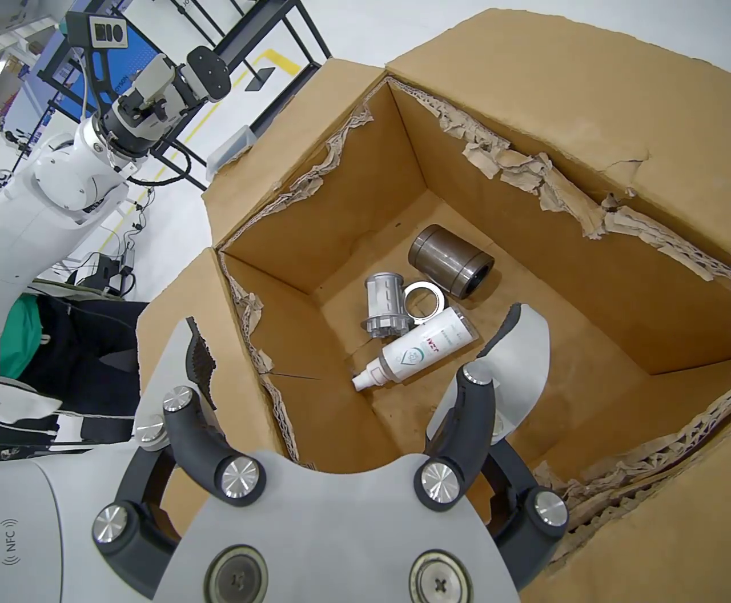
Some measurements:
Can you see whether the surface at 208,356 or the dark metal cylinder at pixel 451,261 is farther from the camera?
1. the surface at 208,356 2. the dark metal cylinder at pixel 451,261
2
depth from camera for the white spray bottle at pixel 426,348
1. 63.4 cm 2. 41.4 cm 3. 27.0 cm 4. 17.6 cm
3
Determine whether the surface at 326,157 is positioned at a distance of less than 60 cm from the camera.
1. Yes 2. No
1
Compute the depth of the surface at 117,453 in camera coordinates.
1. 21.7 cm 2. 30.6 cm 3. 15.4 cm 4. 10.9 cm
2
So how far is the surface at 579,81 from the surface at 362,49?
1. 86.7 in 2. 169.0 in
1
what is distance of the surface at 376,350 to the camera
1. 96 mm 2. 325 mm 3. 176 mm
2
